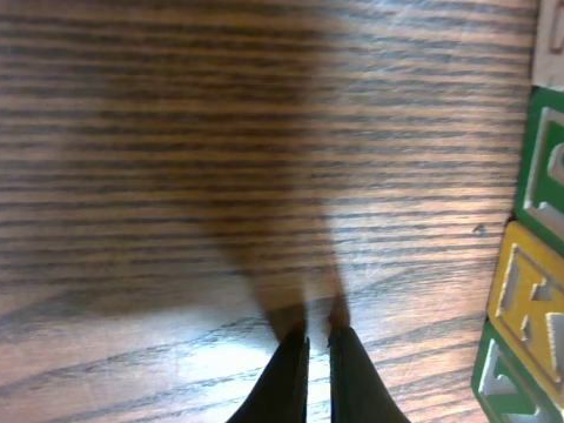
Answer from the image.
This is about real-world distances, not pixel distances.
The estimated distance from the spot at (504, 125) to the spot at (260, 361) is 78 mm.
Relative to the camera, the spot at (503, 300) sits at a depth of 87 mm.
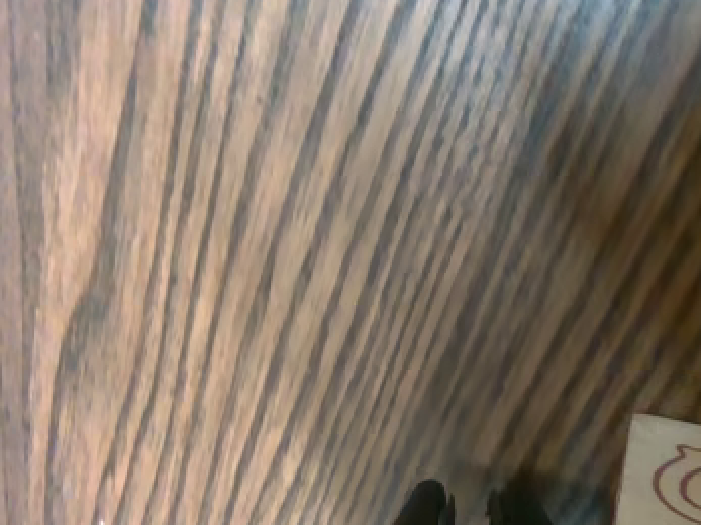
The estimated distance from the spot at (336, 37) to the spot at (136, 99) is 35 mm.
Relative to the camera, the spot at (514, 277) sits at a depth of 85 mm.
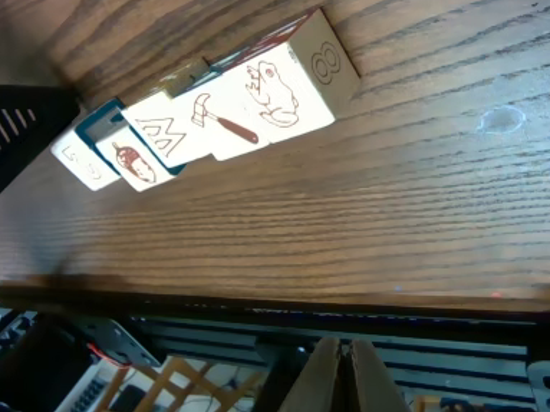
The estimated distance from the spot at (138, 55) to the spot at (432, 254) is 163 mm.
Relative to the camera, the spot at (138, 55) sits at a depth of 214 mm.
